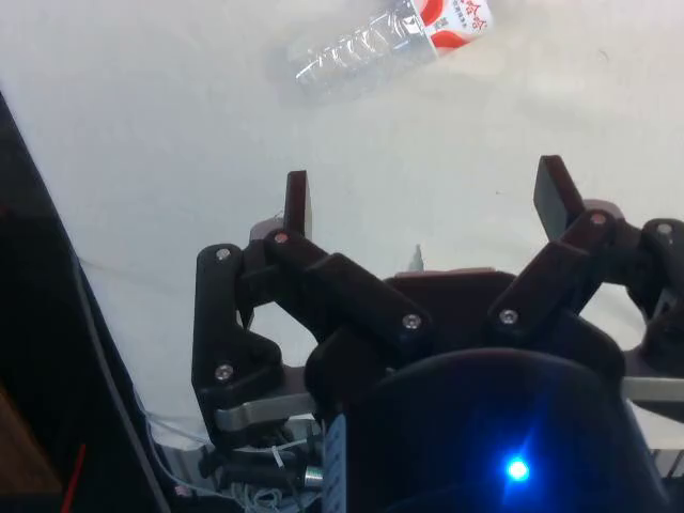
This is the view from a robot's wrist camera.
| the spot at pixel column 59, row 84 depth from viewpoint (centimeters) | 57 |
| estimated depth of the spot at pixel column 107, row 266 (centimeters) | 71 |
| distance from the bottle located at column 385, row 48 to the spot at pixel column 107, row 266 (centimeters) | 38 |
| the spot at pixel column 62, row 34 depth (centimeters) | 54 |
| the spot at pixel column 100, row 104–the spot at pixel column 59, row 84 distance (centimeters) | 4 |
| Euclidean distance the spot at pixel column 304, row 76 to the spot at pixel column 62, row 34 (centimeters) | 20 |
